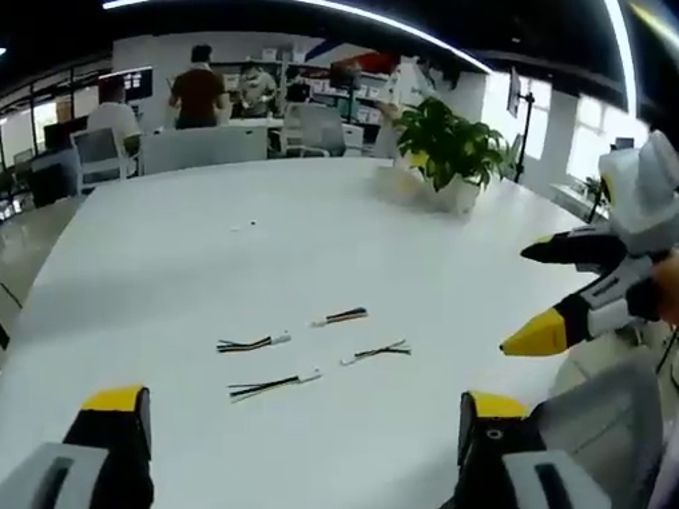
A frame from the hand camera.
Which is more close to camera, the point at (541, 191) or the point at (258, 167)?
Closer: the point at (258, 167)
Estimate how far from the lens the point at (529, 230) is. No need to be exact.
I'd say 34 in.
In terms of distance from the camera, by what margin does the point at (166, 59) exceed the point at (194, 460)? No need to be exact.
Depth difference is 131 in.
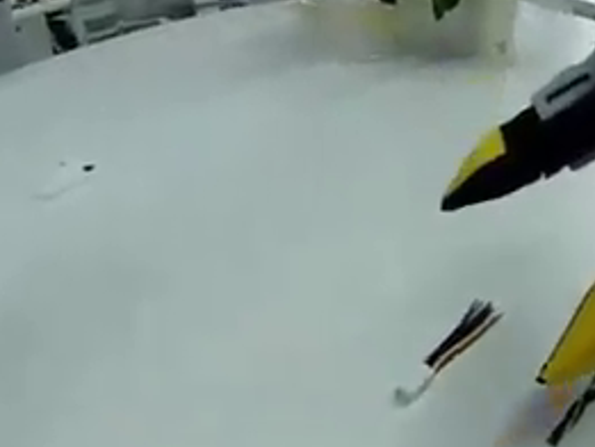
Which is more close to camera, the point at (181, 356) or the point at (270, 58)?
Closer: the point at (181, 356)
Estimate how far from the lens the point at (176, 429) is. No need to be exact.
I'd say 7 in.
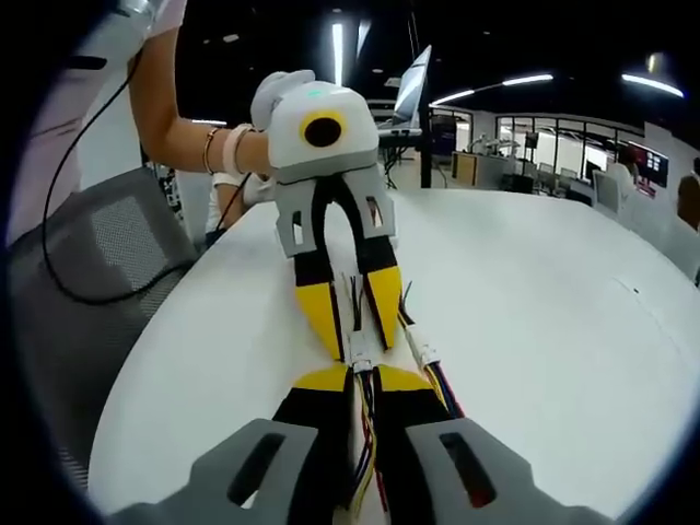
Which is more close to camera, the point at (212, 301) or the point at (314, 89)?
Closer: the point at (314, 89)
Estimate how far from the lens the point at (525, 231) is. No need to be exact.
I'd say 12 in.
